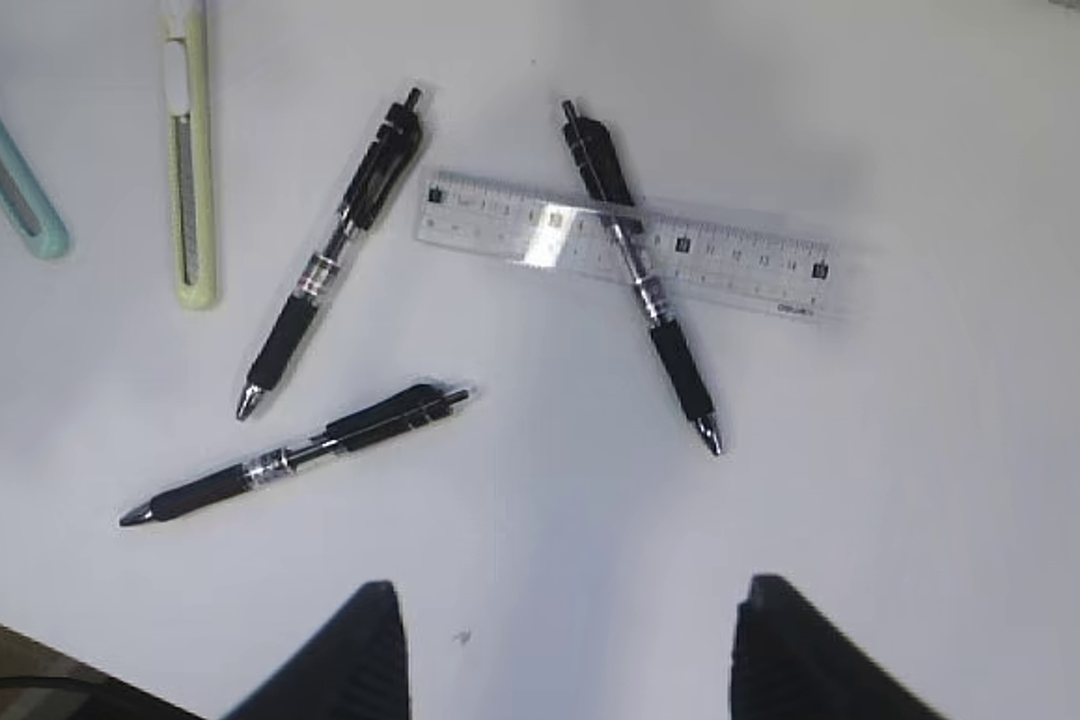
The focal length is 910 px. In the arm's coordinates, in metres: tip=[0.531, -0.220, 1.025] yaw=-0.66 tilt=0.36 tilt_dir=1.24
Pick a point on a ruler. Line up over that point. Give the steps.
Ruler: pixel (750, 269)
Spot straight below the gripper: (626, 425)
Offset right in the picture: about 0.045 m
Offset up in the picture: about 0.059 m
Picture right, in the arm's axes = (cos(yaw), sin(yaw)) = (cos(-0.66), sin(-0.66)) = (0.790, -0.613)
Picture up, in the arm's axes = (-sin(yaw), cos(yaw)) = (0.613, 0.790)
Move = offset right * picture right + offset up * picture up = 0.045 * (0.790, -0.613) + 0.059 * (0.613, 0.790) = (0.072, 0.019) m
Target = tip + move = (0.531, -0.220) + (0.072, 0.019) = (0.603, -0.201) m
Distance to move = sqrt(0.072^2 + 0.019^2) = 0.074 m
Already lined up (within 0.02 m)? 0.074 >= 0.02, so no
